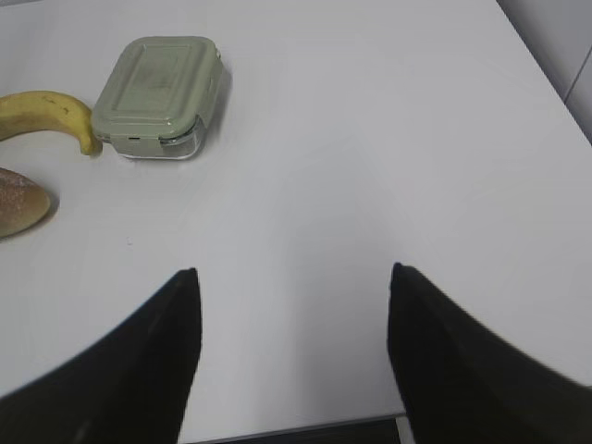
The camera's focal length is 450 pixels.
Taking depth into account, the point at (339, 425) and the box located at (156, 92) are 32 centimeters apart.
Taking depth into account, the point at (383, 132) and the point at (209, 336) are 25 centimeters apart.
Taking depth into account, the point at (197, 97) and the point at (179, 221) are 12 centimeters apart.
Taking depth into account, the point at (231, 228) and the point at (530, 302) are 24 centimeters apart.
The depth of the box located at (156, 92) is 42 centimeters.
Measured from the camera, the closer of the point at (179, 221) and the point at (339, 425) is the point at (339, 425).
